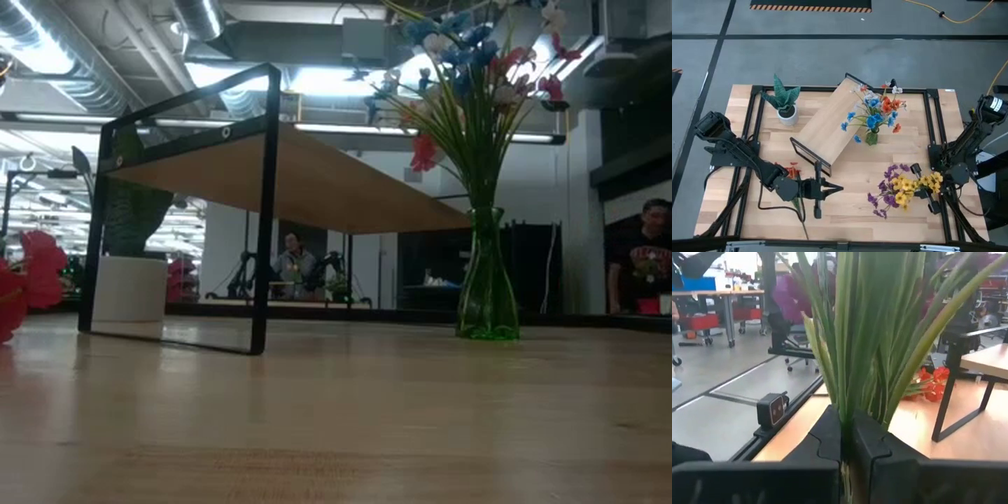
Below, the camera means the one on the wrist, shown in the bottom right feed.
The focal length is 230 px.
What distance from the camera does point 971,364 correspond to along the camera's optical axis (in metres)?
0.33

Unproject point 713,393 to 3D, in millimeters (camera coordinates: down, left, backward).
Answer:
(159, 1279, -2199)

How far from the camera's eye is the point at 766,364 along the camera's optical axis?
3.10m

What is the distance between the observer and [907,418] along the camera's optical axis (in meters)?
0.46

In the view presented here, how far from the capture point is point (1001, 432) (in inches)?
17.18

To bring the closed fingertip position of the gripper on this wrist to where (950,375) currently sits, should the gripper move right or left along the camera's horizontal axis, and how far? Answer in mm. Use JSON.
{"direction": "right", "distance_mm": 163}

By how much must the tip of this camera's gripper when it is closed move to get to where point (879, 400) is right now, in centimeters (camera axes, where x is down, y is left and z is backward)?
(-0.8, -1.7, -0.1)

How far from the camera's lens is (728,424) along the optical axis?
174.0 cm

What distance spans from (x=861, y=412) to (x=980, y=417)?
48.1cm

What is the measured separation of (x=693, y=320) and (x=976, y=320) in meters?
3.73

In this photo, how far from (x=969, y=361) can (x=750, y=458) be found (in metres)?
0.34

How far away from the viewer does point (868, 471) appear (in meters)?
0.07

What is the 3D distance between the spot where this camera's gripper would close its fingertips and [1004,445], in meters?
0.41

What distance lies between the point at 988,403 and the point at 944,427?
0.18m

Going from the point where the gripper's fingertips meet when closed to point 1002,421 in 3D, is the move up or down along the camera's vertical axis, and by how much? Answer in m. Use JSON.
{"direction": "down", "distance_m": 0.068}

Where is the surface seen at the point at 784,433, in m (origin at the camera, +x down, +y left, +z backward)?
(0.097, 0.098, -0.392)

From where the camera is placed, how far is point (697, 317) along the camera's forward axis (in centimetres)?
328.9

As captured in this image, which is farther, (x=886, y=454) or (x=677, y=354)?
(x=677, y=354)

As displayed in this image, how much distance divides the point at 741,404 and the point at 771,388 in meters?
0.42

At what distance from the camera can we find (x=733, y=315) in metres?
4.07

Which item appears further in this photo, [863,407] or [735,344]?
[735,344]

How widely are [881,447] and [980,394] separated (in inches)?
24.49

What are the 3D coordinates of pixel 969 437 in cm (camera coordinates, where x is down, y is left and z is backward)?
(10.5, -22.6, -41.5)

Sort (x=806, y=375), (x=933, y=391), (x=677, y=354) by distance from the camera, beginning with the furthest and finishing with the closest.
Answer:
1. (x=677, y=354)
2. (x=806, y=375)
3. (x=933, y=391)

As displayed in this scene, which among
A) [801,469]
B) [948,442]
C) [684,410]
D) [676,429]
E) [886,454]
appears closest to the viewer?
[801,469]

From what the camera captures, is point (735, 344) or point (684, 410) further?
point (735, 344)

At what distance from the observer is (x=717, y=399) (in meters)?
2.10
